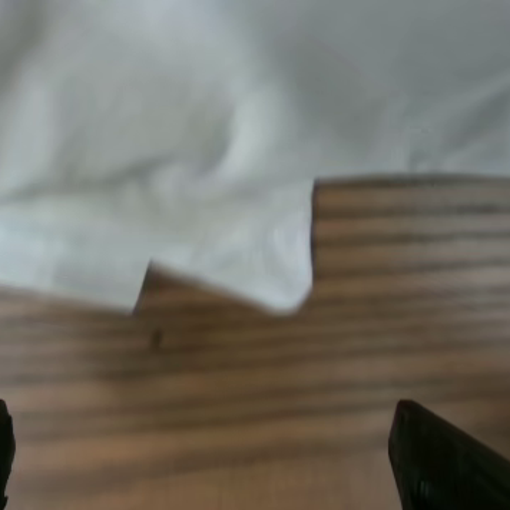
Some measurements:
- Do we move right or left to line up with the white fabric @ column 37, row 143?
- Left
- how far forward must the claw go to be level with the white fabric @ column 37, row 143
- 1.1 in
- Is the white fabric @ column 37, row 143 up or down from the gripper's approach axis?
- Up
